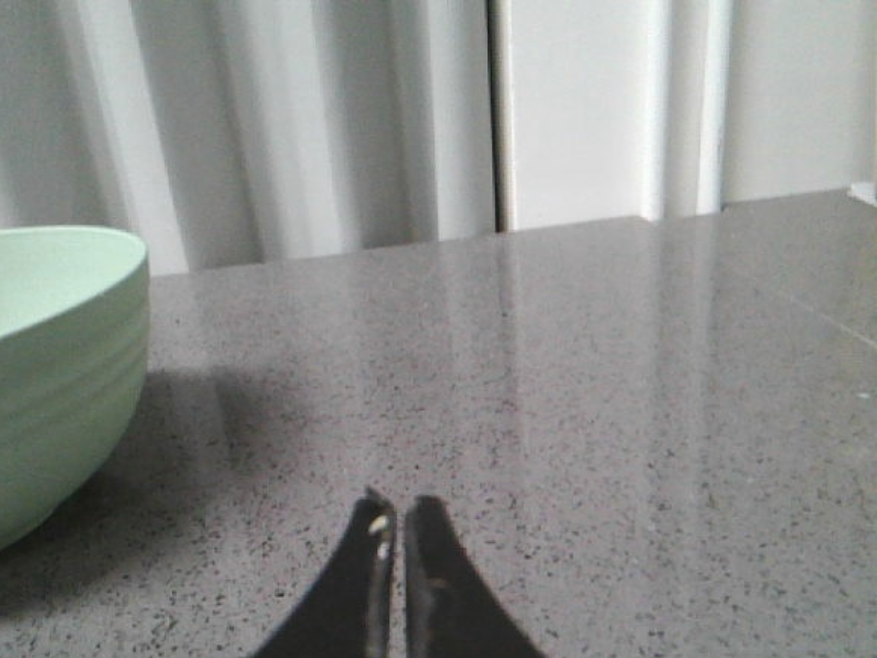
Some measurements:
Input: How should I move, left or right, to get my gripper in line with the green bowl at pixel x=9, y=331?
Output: Left
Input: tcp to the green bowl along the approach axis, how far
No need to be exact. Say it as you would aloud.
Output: Four inches
